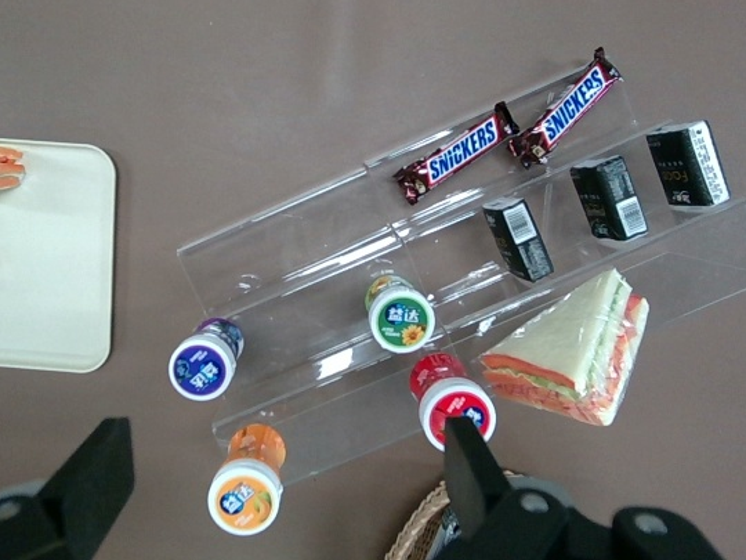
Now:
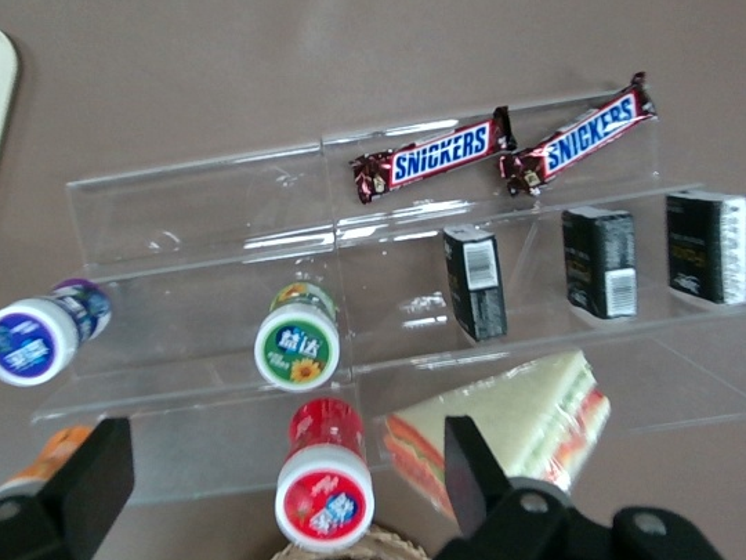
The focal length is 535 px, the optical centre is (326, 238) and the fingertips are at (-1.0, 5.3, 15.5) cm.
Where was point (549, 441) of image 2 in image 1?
[609, 333]
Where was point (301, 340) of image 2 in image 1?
[403, 312]
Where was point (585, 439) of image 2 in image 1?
[635, 330]
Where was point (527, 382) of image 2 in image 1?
[580, 299]
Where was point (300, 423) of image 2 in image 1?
[419, 376]
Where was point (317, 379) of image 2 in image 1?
[422, 339]
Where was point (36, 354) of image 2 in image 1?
[210, 374]
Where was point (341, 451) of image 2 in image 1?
[460, 379]
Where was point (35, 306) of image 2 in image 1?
[200, 339]
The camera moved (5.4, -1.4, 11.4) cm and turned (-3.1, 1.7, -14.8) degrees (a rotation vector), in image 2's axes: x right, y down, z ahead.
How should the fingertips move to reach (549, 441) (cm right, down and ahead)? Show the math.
Match in image 1: (609, 333)
Lens distortion: small
Corrected for the turn = (609, 333) rotated by (3.1, -1.7, 14.8) degrees = (557, 368)
Shift in y = 368 - 441 = -73 px
Pixels from centre = 368 - 238 = 130 px
Depth = (focal length * move down - pixels from centre * move ahead) / shift = (535 * (-1.4) - 130 * 11.4) / (-73) = (-749 - 1482) / (-73) = -2231 / (-73) = 30.6 cm
Right of the camera ~ 12.8 cm
Down from the camera ~ 11.7 cm
From the fingertips = (right, down, depth) - fingertips = (12.8, 11.7, 30.6) - (-1.0, 5.3, 15.5) = (13.8, 6.4, 15.1) cm
If I closed now, would that point be between the fingertips? no
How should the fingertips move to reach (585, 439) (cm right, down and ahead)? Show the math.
Match in image 1: (635, 330)
Lens distortion: small
Corrected for the turn = (635, 330) rotated by (3.1, -1.7, 14.8) degrees = (582, 371)
Shift in y = 371 - 439 = -68 px
Pixels from centre = 371 - 238 = 133 px
Depth = (focal length * move down - pixels from centre * move ahead) / shift = (535 * (-1.4) - 133 * 11.4) / (-68) = (-749 - 1516.2) / (-68) = -2265.2 / (-68) = 33.3 cm
Right of the camera ~ 16.3 cm
Down from the camera ~ 12.7 cm
From the fingertips = (right, down, depth) - fingertips = (16.3, 12.7, 33.3) - (-1.0, 5.3, 15.5) = (17.3, 7.4, 17.8) cm
If I closed now, would that point be between the fingertips? no
